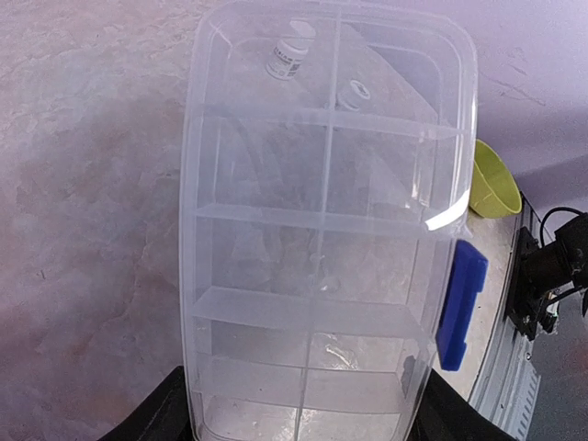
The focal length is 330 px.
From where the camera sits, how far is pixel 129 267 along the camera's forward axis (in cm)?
17.4

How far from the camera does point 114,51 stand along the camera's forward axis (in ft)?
0.794

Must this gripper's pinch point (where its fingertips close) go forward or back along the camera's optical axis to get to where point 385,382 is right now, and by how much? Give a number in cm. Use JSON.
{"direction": "back", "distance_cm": 2.0}

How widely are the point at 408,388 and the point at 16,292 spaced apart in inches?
7.72

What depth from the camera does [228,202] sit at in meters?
0.069

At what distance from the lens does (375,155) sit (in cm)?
6.6

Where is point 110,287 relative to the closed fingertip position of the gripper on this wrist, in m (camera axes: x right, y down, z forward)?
(-0.107, -0.013, 0.069)

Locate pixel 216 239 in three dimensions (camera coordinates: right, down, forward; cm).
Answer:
(-1.8, 0.4, 7.2)

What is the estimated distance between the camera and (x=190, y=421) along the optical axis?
7.5cm

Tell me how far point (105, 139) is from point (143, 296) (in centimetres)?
11.8

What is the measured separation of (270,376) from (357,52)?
0.260 ft

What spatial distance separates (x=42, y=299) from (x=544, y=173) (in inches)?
27.94

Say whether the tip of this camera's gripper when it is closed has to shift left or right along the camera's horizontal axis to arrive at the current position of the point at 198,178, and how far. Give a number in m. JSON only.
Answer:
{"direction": "left", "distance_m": 0.022}

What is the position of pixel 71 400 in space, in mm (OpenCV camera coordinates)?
(-118, 94, 124)

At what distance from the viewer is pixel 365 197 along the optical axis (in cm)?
6.8

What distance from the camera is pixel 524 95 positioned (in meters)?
0.436

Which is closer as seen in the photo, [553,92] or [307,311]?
[307,311]

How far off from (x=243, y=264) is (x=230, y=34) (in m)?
0.052

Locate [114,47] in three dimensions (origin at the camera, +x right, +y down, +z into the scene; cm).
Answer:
(-17.1, -16.5, 24.4)

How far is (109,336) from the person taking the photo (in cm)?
15.1

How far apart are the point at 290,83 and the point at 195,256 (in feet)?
0.145

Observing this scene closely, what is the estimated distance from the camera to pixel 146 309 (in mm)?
168

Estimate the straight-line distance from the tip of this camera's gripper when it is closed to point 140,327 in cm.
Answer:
11.1

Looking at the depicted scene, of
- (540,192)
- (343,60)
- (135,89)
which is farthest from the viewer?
(540,192)

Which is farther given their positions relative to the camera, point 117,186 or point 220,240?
point 117,186

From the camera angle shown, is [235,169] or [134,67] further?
[134,67]

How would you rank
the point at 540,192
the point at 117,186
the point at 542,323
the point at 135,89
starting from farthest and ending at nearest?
the point at 540,192
the point at 542,323
the point at 135,89
the point at 117,186
